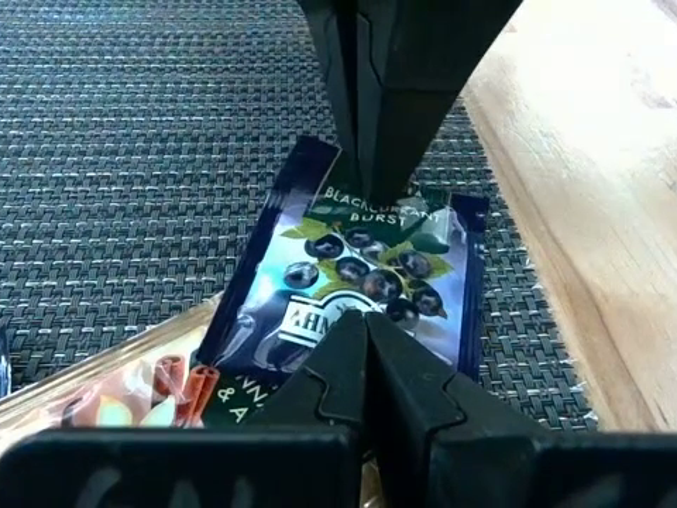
nearer of the point at 562,92 and the point at 226,138:
the point at 226,138
the point at 110,47 depth (from camera):
26 cm
range to the point at 629,261:
21 cm
farther from viewpoint the point at 674,148 vs the point at 50,194:
the point at 674,148
